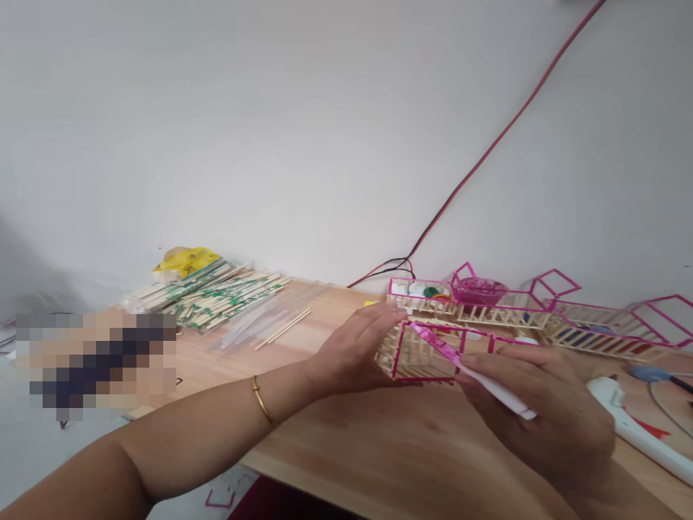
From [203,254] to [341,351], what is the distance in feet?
1.292

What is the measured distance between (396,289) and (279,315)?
0.237 meters

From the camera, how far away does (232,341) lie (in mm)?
349

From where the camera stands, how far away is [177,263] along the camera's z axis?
15.83 inches

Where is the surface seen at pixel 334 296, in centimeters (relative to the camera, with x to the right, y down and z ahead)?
(-3.0, 10.8, 51.2)

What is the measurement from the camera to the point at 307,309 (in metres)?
0.450

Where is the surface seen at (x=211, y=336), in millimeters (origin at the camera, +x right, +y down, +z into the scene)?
(-229, 173, 351)

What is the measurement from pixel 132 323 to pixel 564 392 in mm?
728

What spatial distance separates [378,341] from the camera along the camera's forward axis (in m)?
0.256

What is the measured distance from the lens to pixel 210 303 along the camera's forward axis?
410mm

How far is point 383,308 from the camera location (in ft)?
0.956

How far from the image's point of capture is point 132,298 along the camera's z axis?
1.171 ft

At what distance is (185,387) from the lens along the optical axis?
270 millimetres

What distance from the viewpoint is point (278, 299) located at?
0.462 m

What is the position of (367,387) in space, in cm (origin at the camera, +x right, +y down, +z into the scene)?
(2.0, 18.7, 26.1)
